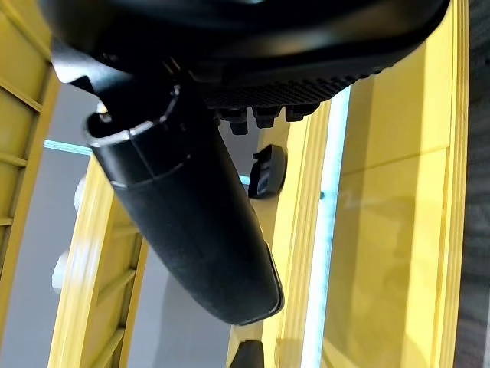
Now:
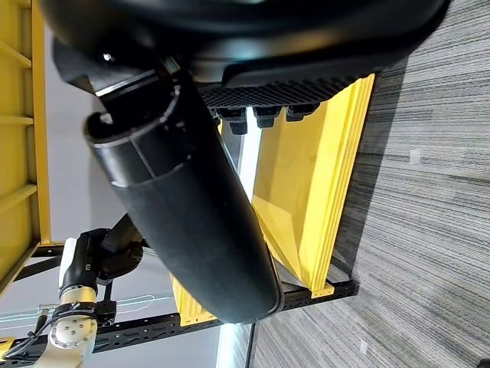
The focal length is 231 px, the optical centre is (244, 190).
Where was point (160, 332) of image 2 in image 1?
out of view
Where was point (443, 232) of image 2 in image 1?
out of view
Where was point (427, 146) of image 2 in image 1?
out of view
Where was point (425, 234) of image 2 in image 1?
out of view
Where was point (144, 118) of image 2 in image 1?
on the gripper
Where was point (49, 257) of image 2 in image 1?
out of view
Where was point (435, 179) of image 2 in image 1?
out of view
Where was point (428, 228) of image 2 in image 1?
out of view
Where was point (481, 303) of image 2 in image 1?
out of view
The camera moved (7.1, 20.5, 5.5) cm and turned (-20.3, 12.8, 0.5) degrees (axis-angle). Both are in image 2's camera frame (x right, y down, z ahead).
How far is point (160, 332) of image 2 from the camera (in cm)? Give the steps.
In image 1: out of view, so can't triangulate
Depth by eye ≈ 56.1 cm
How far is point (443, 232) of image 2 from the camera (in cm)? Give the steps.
In image 1: out of view, so can't triangulate
Depth by eye ≈ 57.4 cm
